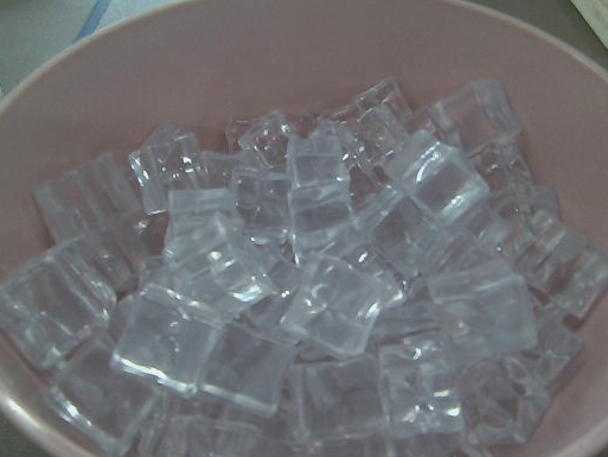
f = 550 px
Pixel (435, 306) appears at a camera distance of 164 mm.
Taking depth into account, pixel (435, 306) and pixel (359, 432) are 44 mm apart.
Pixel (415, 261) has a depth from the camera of 188 mm.
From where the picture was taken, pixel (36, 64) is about 366 mm away.
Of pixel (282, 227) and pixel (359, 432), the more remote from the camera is pixel (282, 227).
